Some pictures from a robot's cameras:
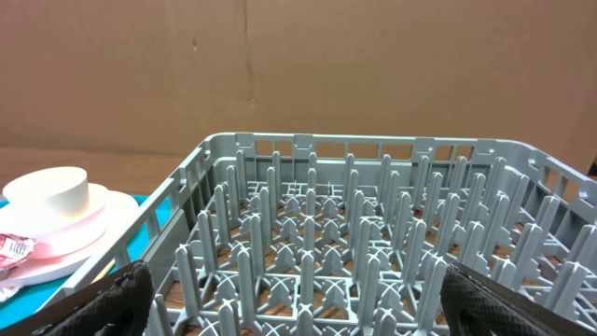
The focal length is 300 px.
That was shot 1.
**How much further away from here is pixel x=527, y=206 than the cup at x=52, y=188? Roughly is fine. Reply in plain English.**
84 millimetres, approximately.

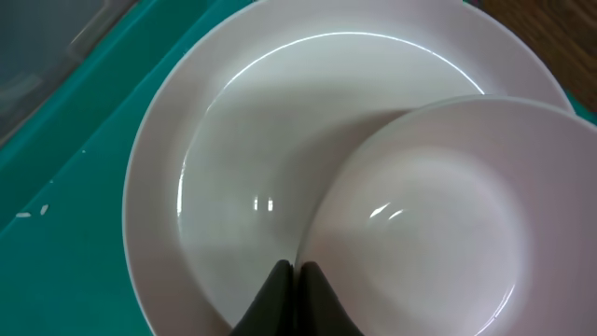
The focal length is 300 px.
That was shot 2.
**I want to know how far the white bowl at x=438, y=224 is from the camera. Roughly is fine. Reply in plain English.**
124 millimetres from the camera.

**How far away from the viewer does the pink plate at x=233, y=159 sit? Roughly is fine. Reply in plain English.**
I'd say 134 millimetres.

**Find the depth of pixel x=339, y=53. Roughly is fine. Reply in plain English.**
Roughly 131 millimetres.

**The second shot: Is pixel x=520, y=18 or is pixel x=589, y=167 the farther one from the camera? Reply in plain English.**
Pixel x=520, y=18 is the farther one.

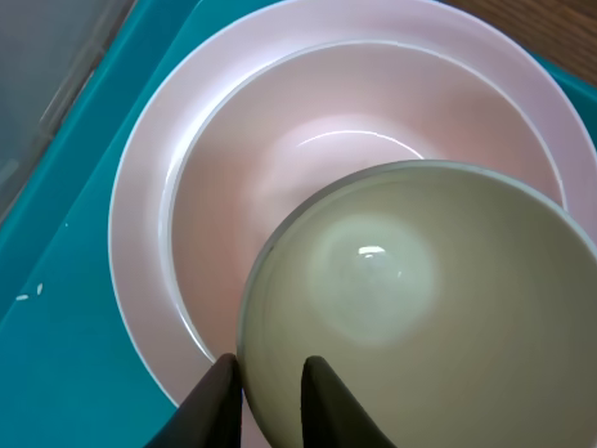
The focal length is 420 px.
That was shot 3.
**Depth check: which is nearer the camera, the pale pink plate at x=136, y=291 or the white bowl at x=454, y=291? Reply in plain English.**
The white bowl is in front.

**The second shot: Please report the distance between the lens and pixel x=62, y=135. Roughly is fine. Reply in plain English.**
Estimated at 131 millimetres.

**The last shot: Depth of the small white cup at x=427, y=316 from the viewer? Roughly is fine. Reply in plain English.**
Approximately 143 millimetres.

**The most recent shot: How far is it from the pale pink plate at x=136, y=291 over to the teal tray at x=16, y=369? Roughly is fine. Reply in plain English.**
Around 80 millimetres.

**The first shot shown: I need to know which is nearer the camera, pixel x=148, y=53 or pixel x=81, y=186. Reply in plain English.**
Pixel x=81, y=186 is nearer the lens.

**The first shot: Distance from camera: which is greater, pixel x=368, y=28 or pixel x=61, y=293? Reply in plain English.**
Pixel x=368, y=28 is deeper.

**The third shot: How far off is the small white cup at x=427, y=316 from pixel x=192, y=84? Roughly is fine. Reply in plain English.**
Just about 124 millimetres.

